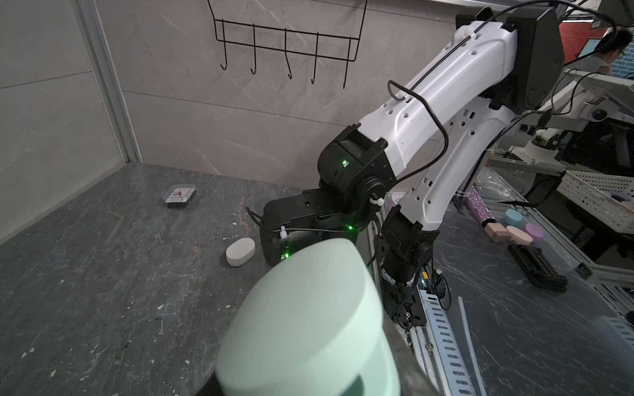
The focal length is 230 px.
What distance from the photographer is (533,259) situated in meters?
0.550

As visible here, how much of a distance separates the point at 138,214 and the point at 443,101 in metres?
0.633

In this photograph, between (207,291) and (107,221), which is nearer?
(207,291)

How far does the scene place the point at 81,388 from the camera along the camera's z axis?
0.995 feet

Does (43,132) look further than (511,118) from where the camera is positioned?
Yes

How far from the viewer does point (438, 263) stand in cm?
53.7

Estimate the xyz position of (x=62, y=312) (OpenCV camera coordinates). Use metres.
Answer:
(-0.387, 0.163, 0.368)

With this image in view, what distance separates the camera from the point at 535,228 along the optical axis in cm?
65.0

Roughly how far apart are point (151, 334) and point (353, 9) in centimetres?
68.6

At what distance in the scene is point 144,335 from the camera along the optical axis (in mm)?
356

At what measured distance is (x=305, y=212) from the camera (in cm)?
25.9

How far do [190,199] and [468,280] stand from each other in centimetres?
67.1

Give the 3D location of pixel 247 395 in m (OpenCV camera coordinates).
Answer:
(-0.015, 0.039, 0.051)

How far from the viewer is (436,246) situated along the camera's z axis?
576mm

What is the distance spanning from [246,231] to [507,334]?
21.37 inches

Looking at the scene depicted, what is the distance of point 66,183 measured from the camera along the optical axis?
0.576 metres

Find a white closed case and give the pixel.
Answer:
[240,251]

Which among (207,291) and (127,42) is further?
(127,42)
